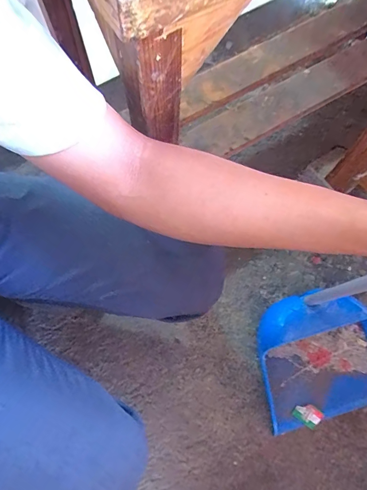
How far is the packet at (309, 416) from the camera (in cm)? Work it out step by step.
Edges: (296, 406), (318, 423)
Real size ≈ 5.5 cm
Size in pixels = sqrt((318 - 296)^2 + (423 - 406)^2) = 28 px
Focal length ≈ 350 px
Depth = focal length * real size / size in pixels = 350 * 5.5 / 28 = 68.8 cm
